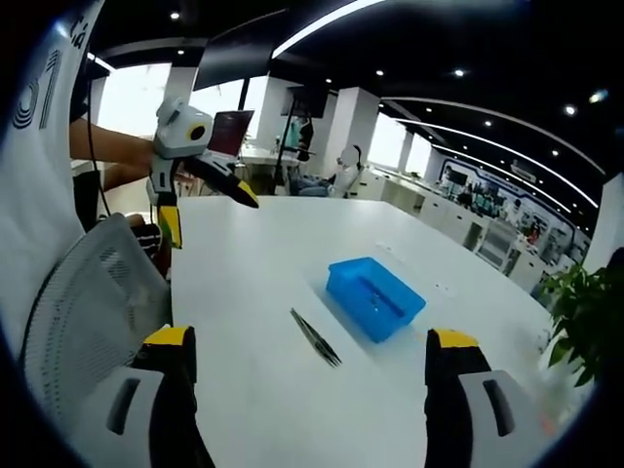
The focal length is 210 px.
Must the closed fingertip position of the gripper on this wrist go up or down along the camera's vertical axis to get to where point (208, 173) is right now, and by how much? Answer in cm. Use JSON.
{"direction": "up", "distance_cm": 15.5}

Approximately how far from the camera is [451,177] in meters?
3.952

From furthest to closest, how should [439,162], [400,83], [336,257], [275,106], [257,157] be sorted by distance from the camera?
[439,162] > [275,106] > [400,83] > [257,157] > [336,257]

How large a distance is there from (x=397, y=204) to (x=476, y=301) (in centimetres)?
291.1

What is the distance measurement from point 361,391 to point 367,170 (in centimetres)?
356.9

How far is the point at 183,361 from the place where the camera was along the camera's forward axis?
0.066 meters

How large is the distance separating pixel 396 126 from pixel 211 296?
235.28 inches

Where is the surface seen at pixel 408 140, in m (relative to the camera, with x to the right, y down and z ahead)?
(2.746, -2.818, 5.084)

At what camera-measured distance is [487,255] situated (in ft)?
5.825

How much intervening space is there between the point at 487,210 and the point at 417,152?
280.6cm

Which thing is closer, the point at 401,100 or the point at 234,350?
the point at 234,350

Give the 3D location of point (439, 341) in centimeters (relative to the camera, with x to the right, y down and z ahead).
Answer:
(6.3, 5.2, 7.9)

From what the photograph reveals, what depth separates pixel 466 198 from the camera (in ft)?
12.470

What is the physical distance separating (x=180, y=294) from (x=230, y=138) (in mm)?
724

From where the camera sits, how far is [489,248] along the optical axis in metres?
1.754

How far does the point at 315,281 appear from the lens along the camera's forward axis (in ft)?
1.357

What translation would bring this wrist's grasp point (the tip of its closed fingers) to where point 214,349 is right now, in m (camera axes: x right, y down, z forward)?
(-0.137, 0.088, 0.096)

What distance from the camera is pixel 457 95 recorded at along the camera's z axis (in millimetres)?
2167

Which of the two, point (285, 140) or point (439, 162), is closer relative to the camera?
point (285, 140)

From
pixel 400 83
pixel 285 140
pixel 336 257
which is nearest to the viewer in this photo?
pixel 336 257

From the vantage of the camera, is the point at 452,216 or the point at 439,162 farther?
the point at 439,162

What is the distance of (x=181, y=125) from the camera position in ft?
0.627

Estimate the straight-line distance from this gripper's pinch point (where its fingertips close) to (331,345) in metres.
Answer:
0.183

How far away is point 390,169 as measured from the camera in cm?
528.3

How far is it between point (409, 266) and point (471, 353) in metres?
0.535

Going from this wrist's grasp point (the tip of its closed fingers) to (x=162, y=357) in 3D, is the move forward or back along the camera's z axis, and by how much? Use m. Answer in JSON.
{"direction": "back", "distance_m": 0.063}

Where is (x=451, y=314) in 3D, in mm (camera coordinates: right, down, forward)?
(326, 182, 381)
